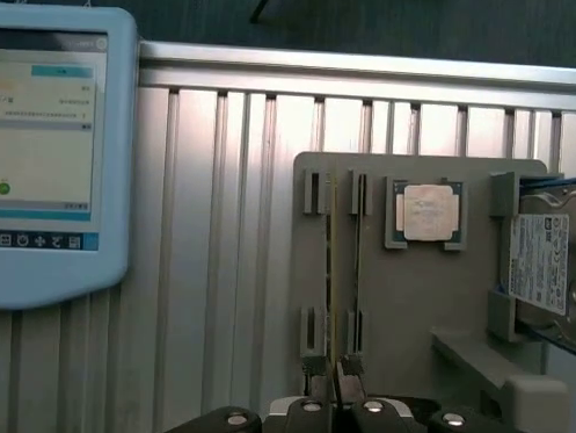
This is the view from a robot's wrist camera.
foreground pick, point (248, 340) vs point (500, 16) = point (248, 340)
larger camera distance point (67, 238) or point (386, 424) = point (67, 238)
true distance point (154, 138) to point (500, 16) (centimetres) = 117
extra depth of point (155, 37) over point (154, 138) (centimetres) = 83
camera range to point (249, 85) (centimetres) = 38
